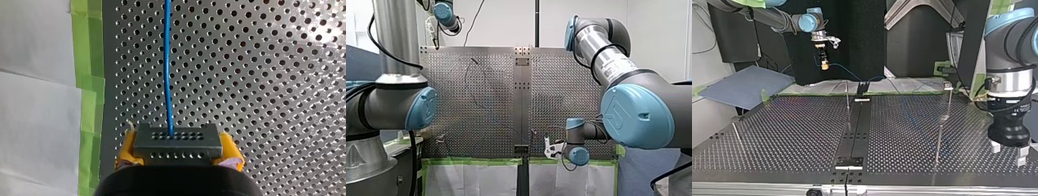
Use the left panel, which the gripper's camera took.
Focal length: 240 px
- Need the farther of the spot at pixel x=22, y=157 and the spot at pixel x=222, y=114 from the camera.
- The spot at pixel x=22, y=157 is more distant.
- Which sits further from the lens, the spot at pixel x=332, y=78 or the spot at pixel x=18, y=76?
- The spot at pixel x=18, y=76 is more distant.
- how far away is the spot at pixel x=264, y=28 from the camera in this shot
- Somewhere near 34.8 centimetres.
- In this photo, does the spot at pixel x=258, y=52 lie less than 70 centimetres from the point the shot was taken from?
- Yes
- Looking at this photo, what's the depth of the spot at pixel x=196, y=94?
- 39.6 centimetres, roughly.
